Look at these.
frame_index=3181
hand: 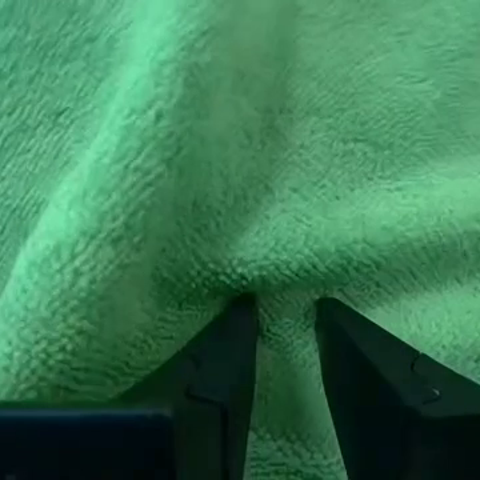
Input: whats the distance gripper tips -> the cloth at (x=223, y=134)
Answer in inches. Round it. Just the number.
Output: 2
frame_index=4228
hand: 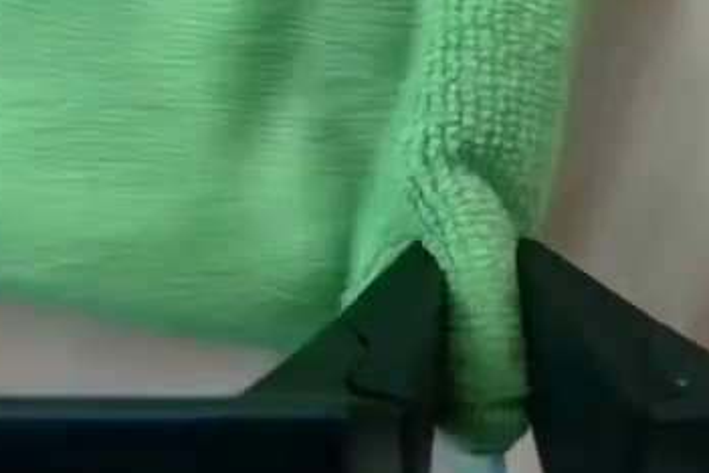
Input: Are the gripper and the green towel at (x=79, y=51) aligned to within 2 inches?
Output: no
